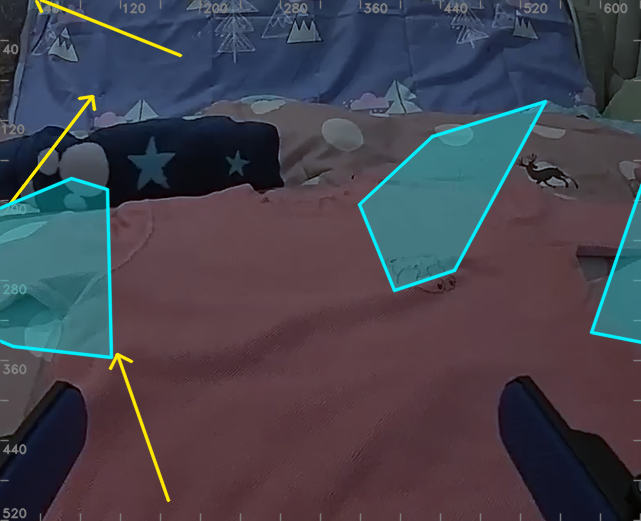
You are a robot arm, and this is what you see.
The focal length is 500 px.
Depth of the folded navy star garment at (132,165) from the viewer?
Estimated at 49.9cm.
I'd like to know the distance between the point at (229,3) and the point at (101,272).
95.0cm
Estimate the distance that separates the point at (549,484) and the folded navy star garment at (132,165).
That's roughly 50.4cm.
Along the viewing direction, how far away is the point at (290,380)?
The point at (290,380) sits about 26.7cm away.
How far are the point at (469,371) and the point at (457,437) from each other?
My estimate is 5.0cm.
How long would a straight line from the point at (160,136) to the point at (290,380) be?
It's about 35.2cm.
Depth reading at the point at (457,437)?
Approximately 23.1cm.
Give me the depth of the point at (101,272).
Approximately 33.9cm.
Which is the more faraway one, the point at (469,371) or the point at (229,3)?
The point at (229,3) is farther.
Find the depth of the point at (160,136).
Roughly 50.8cm from the viewpoint.
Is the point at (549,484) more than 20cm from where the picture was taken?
nope
